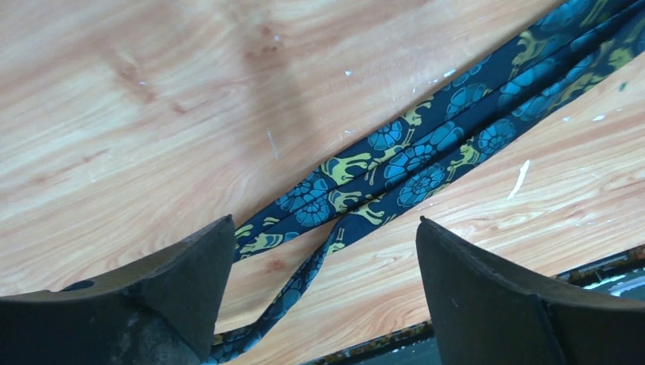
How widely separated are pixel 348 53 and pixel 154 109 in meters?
0.135

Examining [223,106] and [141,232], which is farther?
[141,232]

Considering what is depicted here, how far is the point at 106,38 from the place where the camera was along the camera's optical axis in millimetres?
201

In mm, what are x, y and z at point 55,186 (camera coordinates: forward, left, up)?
(234, 196, -1)

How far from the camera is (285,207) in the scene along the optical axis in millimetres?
240

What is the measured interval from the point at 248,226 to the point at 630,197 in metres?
0.317

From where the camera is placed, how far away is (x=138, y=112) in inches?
8.64

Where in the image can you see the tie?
[410, 159]

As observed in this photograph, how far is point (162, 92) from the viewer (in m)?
0.216

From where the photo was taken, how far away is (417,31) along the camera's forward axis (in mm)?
214

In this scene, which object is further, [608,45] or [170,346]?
[608,45]

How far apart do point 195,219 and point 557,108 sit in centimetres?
27.7

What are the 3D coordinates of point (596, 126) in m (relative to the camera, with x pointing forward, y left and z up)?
(0.249, -0.205, 0.045)

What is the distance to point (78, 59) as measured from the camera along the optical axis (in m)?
0.205

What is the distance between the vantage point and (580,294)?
0.226 feet

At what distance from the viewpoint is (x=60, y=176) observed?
23.2 centimetres

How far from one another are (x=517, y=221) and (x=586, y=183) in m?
0.062
